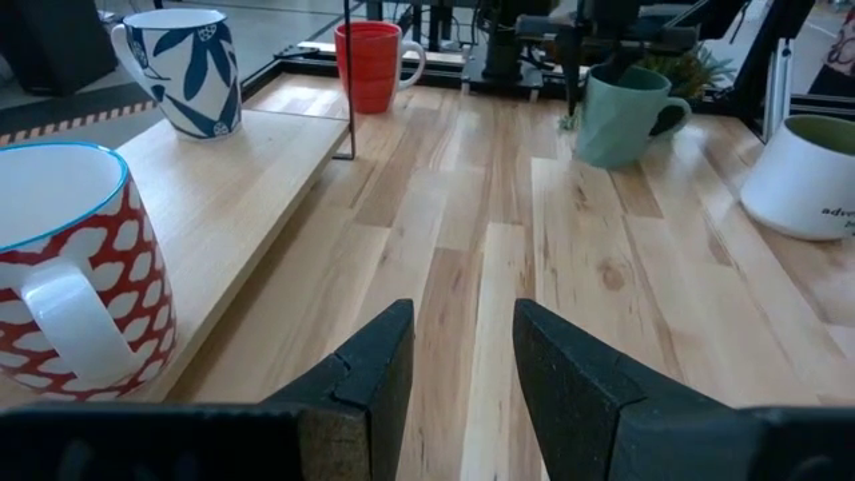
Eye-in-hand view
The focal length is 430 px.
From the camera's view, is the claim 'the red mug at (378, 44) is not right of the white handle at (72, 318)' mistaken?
yes
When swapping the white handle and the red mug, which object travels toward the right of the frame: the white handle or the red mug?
the white handle
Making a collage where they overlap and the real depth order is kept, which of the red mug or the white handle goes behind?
the red mug
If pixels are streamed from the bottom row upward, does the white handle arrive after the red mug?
no
